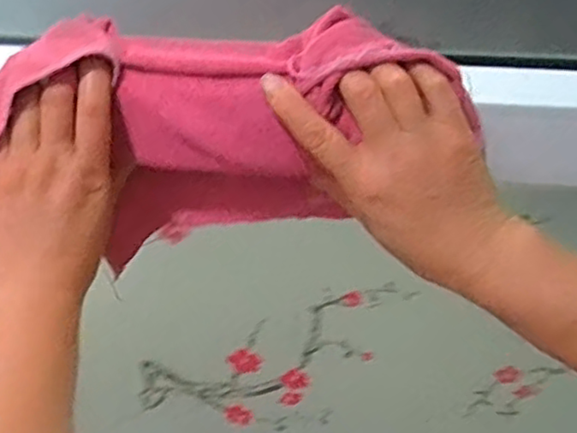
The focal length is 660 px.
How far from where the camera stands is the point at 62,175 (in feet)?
1.27

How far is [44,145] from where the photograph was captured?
0.38 m

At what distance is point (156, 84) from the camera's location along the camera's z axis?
0.40 metres

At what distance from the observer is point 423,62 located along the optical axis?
14.95 inches

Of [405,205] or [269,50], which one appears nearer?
[405,205]

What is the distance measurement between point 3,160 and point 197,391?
1.013 ft

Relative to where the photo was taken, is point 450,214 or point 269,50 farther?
point 269,50

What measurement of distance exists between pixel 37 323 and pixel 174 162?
0.419 ft

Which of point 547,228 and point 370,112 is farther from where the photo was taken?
point 547,228

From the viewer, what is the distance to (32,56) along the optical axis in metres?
0.40

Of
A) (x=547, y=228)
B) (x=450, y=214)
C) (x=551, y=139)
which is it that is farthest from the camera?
(x=547, y=228)

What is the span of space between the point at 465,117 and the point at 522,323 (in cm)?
11.8

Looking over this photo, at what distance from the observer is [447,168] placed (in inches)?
14.56

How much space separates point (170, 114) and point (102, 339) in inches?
17.48

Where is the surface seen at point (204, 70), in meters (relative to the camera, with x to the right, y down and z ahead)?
(-0.051, -0.088, 0.394)

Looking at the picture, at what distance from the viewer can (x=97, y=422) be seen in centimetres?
77.7

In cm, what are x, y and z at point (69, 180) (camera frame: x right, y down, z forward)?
(-13.0, -2.1, 38.8)

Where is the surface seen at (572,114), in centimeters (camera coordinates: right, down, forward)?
(16.5, -6.0, 39.3)

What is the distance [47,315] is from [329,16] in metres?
0.24

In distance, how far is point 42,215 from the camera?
38.0cm

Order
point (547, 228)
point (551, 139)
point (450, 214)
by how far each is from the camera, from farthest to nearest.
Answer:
point (547, 228) → point (551, 139) → point (450, 214)

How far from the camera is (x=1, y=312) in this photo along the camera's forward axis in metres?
0.35

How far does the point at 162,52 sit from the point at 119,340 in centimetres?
45.8
